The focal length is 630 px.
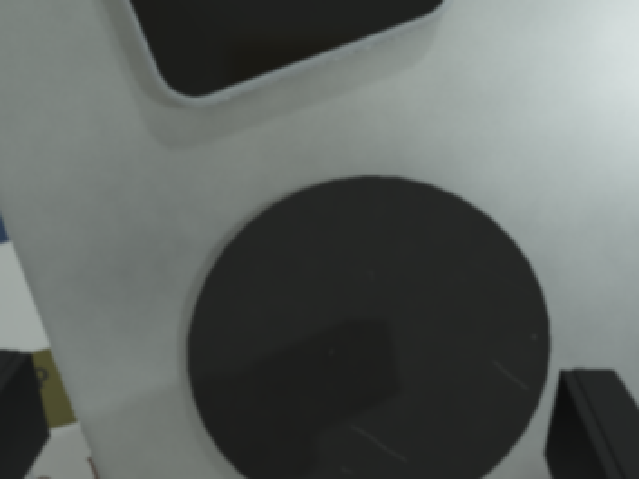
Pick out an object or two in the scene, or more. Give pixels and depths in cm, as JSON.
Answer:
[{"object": "coaster", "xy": [368, 347], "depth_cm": 15.9}]

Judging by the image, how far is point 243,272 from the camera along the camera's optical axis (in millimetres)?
154

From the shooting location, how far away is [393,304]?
15.7 centimetres

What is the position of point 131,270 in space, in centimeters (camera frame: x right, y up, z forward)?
(-4.6, -0.7, 15.7)

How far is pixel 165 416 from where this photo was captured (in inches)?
6.57

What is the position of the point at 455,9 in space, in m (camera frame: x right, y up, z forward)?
(0.032, 0.054, 0.144)

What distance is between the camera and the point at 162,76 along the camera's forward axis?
0.138 m

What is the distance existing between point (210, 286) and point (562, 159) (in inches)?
3.62

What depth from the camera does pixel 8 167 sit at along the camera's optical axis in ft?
0.494

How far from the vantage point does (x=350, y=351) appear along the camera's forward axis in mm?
160

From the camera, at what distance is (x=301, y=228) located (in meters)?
0.152

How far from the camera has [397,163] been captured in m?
0.152
